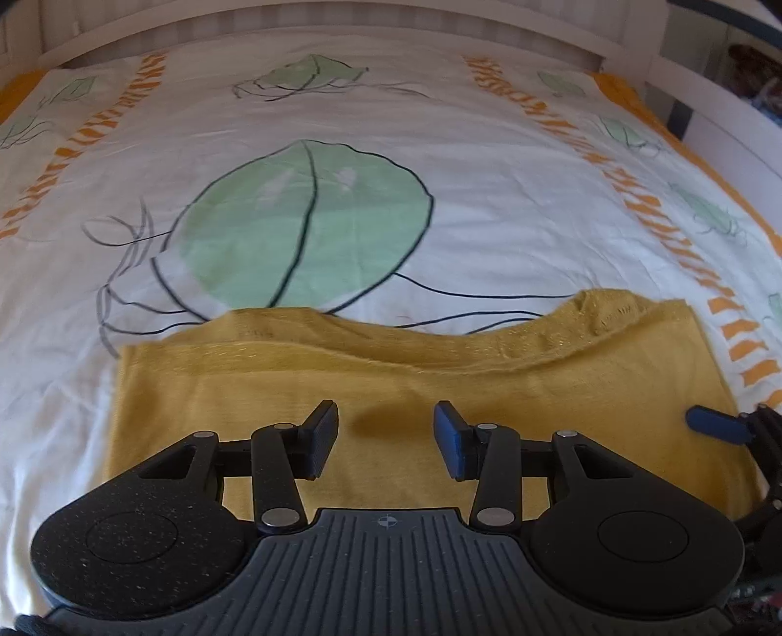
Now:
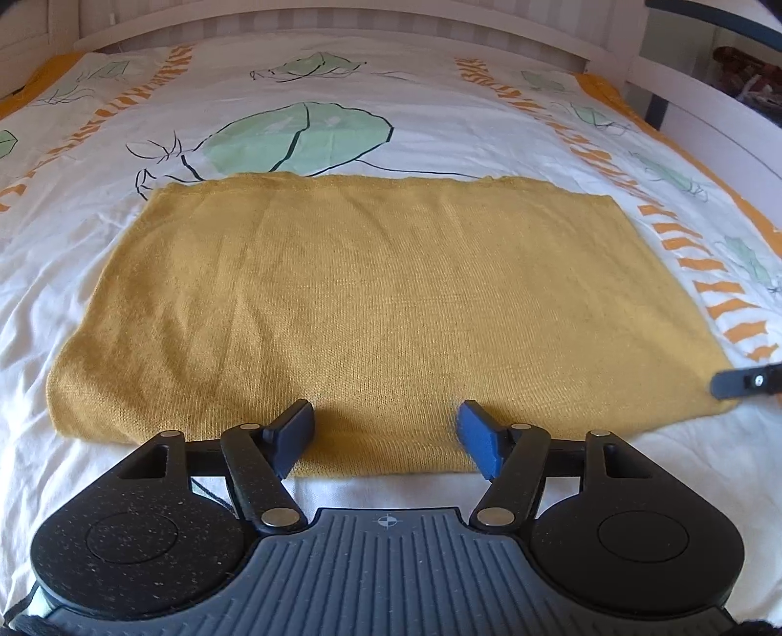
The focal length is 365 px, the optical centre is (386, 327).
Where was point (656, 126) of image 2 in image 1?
[680, 135]
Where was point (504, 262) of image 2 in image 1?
hidden
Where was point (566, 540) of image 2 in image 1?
on the gripper
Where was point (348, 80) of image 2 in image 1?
[353, 98]
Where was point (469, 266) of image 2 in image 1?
hidden
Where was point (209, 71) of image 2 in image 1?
[185, 85]
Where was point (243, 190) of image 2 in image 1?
[252, 361]
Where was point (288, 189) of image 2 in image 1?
[317, 362]
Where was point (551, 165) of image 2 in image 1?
[616, 242]
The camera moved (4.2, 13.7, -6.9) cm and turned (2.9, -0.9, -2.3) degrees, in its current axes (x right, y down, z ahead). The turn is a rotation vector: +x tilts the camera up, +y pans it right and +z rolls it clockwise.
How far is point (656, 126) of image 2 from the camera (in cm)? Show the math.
Same point in image 1: (680, 135)
Lens distortion: too large to triangulate
Estimated depth ~ 76.0 cm
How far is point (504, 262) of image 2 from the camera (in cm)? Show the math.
Same point in image 1: hidden, so can't triangulate
Estimated depth ~ 21.6 cm
